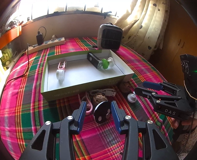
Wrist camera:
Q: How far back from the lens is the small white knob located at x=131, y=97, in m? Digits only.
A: 0.168
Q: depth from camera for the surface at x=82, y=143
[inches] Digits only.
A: 4.0
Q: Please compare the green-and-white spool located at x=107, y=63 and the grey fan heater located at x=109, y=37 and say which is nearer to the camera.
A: green-and-white spool
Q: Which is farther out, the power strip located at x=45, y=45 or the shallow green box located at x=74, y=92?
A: power strip
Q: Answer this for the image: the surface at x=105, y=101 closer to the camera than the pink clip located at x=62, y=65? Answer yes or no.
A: Yes
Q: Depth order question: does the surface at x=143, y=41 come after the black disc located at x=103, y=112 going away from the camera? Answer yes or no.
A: Yes
